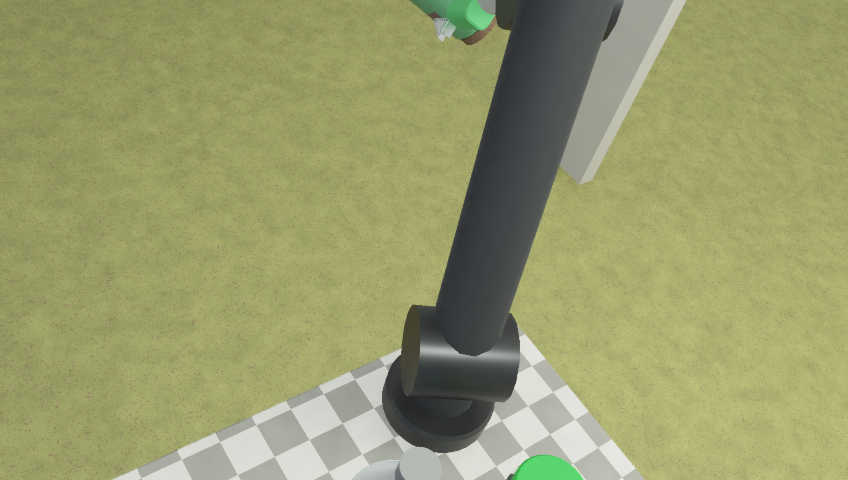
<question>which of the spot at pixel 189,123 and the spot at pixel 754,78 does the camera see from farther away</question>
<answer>spot at pixel 754,78</answer>
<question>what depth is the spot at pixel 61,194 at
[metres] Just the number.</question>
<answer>2.18</answer>
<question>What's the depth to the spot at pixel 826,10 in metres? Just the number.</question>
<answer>4.06</answer>
